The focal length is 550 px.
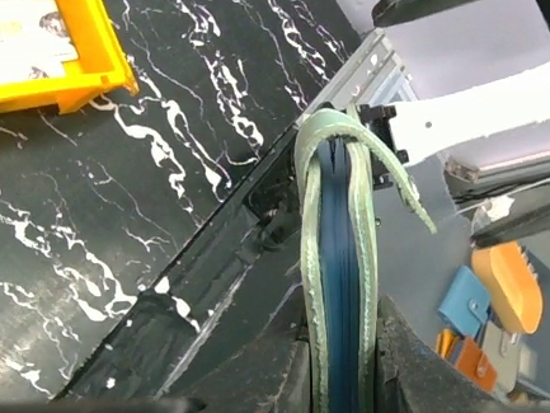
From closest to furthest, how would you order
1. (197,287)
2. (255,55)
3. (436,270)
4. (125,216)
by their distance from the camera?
(125,216), (197,287), (255,55), (436,270)

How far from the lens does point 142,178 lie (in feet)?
1.735

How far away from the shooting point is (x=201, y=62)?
59.9 cm

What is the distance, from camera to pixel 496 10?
0.698 meters

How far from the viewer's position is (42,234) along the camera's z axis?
0.464 meters

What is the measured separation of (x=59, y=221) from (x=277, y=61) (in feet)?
1.067

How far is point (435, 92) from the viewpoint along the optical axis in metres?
0.839

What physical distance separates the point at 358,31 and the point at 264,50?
0.219 meters

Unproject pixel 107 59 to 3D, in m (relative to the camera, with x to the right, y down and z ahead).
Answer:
(-0.137, -0.122, 0.482)

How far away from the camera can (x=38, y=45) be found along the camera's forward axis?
48.6cm

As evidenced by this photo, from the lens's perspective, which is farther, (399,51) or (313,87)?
(399,51)

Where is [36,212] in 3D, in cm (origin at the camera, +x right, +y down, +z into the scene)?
(-18.6, 0.5, 46.4)

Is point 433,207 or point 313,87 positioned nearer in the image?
point 313,87

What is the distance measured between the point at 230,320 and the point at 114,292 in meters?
0.120

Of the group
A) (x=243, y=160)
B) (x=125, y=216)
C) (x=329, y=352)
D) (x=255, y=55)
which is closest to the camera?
(x=329, y=352)

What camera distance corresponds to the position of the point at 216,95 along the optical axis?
602mm

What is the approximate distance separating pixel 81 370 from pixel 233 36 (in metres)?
0.381

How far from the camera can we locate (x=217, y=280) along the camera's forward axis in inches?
22.07

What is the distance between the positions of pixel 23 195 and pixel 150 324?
5.91 inches

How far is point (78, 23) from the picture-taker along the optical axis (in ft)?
1.628

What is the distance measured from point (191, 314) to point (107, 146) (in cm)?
17.1

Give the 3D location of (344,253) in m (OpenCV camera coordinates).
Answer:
(0.014, 0.009, 0.108)

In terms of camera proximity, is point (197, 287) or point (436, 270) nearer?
point (197, 287)
